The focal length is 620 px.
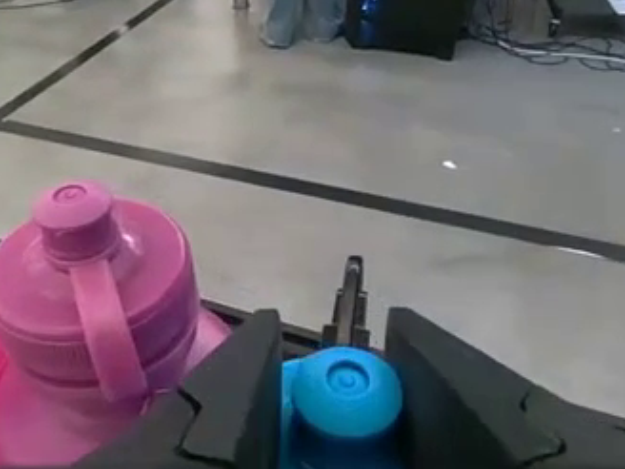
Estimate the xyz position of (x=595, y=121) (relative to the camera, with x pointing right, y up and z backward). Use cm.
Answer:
(103.6, 41.8, -231.7)

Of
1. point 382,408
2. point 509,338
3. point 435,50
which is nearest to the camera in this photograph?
point 382,408

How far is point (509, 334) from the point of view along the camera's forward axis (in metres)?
1.53

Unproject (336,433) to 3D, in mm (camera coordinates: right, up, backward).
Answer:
(3, -27, -85)

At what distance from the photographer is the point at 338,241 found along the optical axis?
69.38 inches

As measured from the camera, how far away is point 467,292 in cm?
163.2

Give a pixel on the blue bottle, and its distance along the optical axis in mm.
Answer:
[332,433], 86 mm

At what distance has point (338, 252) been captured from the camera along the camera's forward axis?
1.72 meters

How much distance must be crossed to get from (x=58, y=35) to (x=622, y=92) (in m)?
2.44

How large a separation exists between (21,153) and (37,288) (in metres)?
2.12

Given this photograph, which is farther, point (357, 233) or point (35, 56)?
point (35, 56)

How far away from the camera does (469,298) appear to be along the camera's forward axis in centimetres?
162.0

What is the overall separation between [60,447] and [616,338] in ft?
5.33

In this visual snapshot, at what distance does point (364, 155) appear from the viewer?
2.09 metres

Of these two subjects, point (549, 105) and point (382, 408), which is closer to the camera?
point (382, 408)

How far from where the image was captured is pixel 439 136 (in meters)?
2.21

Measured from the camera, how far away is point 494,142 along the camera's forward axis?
2.19 metres

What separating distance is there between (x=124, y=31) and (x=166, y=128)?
93.4 cm
